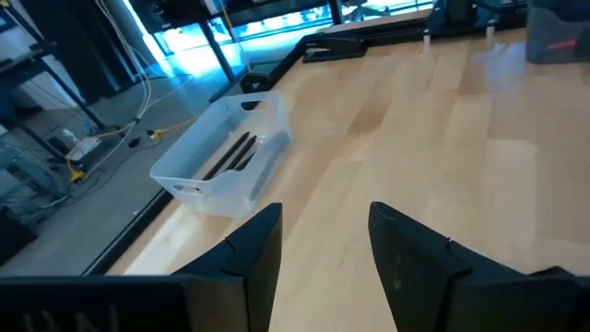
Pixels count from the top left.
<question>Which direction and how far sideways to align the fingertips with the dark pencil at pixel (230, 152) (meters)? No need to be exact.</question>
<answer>left by 0.13 meters</answer>
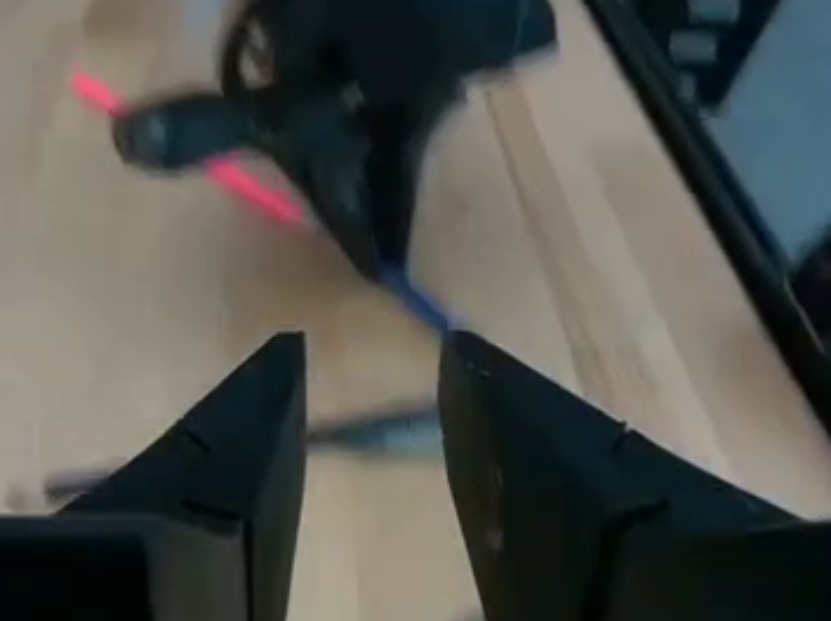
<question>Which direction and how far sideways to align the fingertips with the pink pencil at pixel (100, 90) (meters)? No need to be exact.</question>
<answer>left by 0.12 meters</answer>
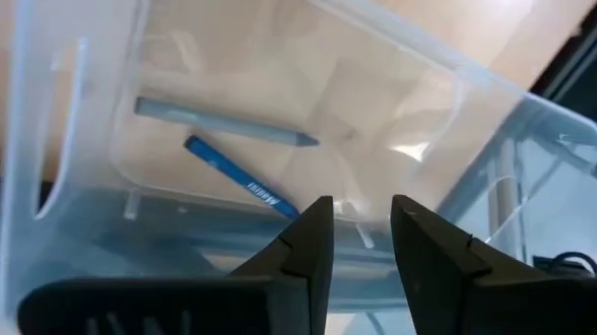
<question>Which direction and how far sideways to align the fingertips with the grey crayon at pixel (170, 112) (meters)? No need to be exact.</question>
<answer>left by 0.09 meters</answer>
